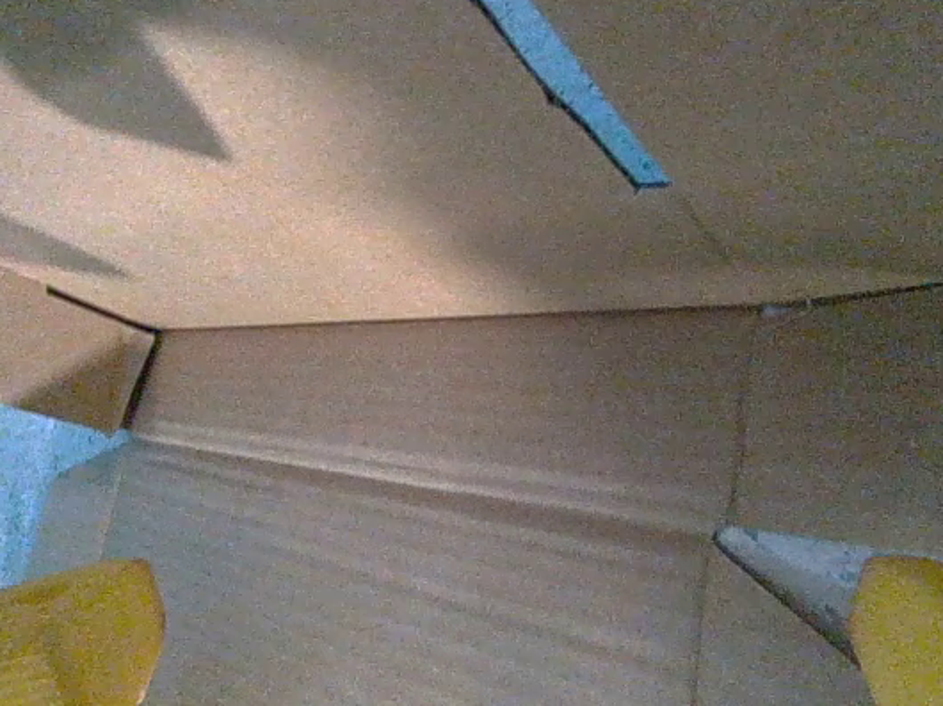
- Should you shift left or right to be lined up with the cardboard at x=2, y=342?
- Left!
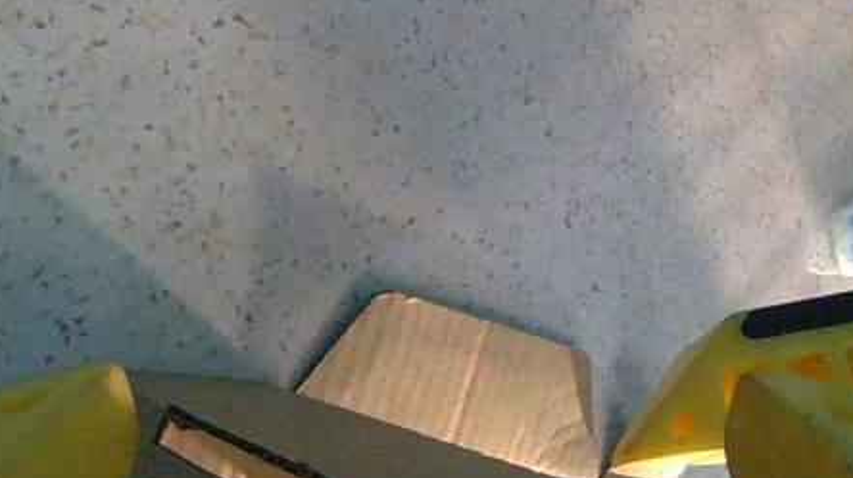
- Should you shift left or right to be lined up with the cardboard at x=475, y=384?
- Right!
